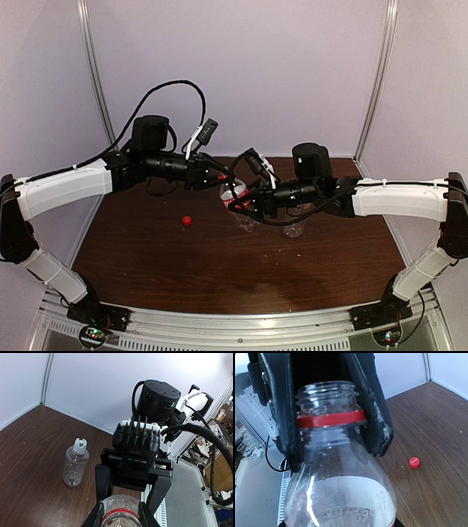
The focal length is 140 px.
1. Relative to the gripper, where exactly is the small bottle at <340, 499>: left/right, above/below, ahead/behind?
Left by 0.001 metres; up by 0.040 metres; back by 0.022 metres
